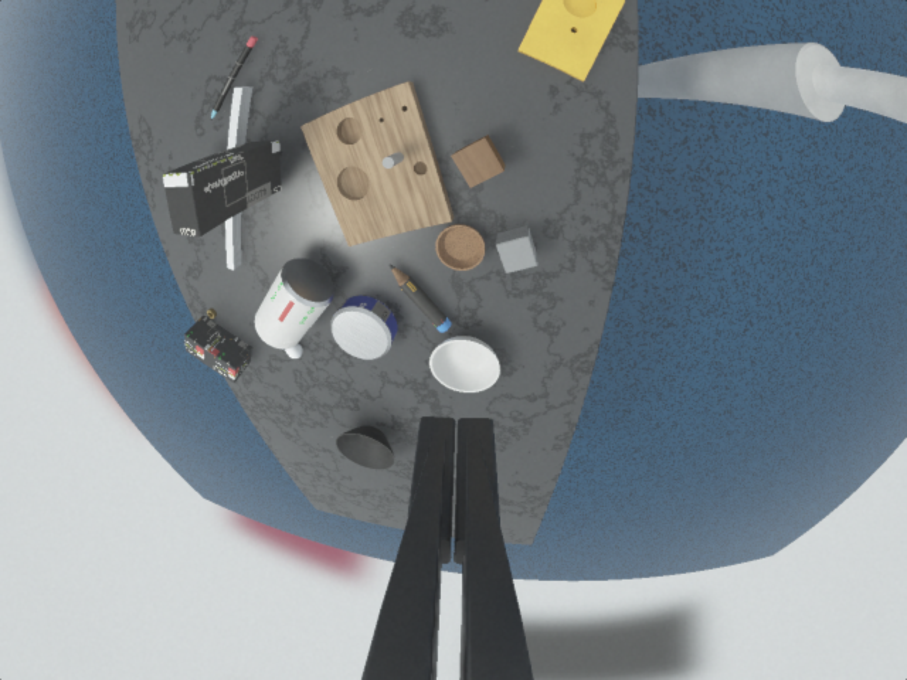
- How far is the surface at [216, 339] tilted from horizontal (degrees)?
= 90
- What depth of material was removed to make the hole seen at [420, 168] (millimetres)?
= 9
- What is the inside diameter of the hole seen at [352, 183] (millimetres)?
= 38
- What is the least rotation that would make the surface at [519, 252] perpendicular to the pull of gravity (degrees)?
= 0
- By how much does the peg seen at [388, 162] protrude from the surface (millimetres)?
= 31
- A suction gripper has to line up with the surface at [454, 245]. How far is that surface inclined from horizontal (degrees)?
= 1
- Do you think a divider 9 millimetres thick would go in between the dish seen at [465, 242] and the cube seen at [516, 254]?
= Yes
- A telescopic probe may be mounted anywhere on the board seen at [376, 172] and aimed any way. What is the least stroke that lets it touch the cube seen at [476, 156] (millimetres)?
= 22
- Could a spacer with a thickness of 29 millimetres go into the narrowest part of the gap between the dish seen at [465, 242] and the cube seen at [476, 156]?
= Yes
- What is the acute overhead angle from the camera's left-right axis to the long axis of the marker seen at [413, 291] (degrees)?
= 52
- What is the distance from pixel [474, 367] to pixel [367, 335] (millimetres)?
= 150
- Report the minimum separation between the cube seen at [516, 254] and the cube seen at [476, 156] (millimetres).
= 62
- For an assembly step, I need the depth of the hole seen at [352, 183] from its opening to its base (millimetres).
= 10
